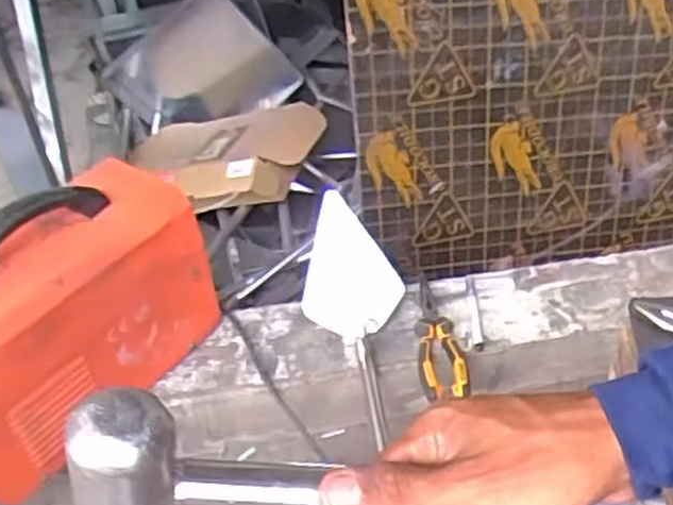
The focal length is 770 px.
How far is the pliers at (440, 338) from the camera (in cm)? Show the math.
Edge pixels: (423, 274), (440, 400)
True size across the view ≈ 15.7 cm
Size in the image = √((440 − 423)² + (400 − 274)²) = 127 px
Distance = focal length × true size ÷ size in the image = 770 × 15.7 ÷ 127 = 95.2 cm
